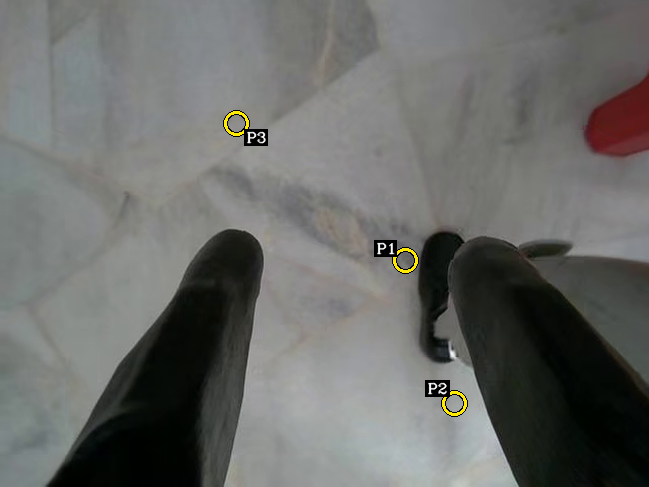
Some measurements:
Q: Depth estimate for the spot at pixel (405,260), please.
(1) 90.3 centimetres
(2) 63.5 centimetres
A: 2
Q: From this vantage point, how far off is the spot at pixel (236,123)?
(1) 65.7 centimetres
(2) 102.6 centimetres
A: 1
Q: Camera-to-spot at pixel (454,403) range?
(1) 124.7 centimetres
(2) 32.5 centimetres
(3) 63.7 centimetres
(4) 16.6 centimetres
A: 3
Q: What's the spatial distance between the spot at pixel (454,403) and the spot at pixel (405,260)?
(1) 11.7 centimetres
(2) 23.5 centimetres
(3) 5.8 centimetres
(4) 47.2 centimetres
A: 2
